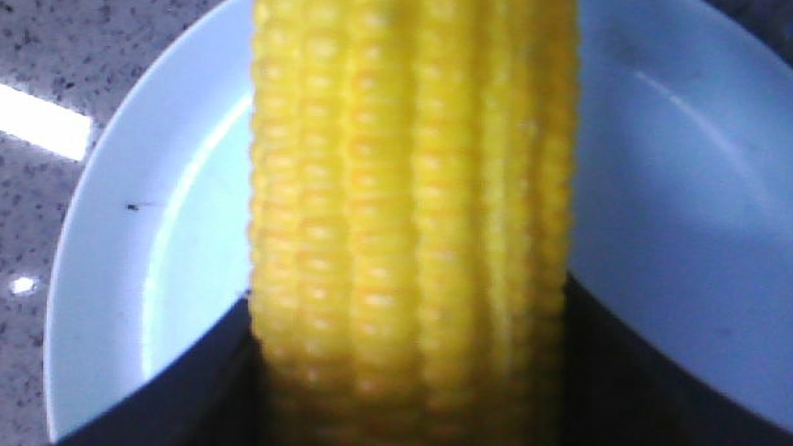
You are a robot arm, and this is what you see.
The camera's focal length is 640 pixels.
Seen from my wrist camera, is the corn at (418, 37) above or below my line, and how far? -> up: 2.1 inches
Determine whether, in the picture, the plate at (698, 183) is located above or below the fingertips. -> above
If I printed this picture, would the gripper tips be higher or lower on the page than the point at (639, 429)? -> higher
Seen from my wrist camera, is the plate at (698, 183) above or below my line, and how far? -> up: 0.6 inches
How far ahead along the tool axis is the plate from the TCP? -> 1.0 inches
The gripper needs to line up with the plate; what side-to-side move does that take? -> right: 2.3 inches
